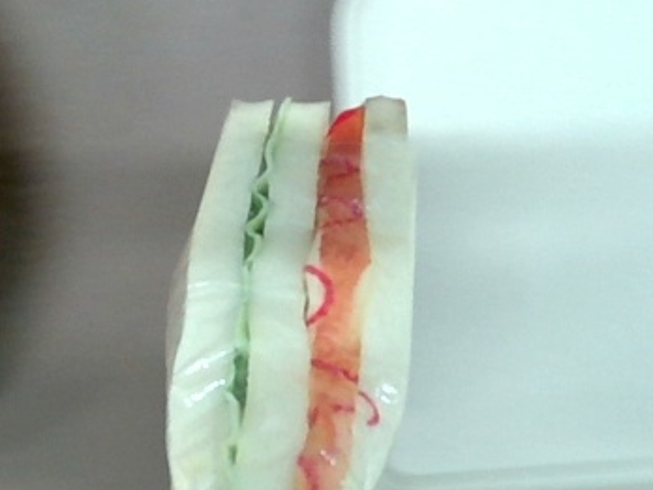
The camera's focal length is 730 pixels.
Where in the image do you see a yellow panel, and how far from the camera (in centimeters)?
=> I don't see any yellow panel in this image.
Locate a sandwich and estimate the distance from the camera (centimeters).
=> (295, 361), 14.5cm
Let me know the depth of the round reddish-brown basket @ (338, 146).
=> I can't find the round reddish-brown basket in this picture.
Distance of pixel (533, 353) from the lens?
=> The image puts pixel (533, 353) at a depth of 34.9cm.
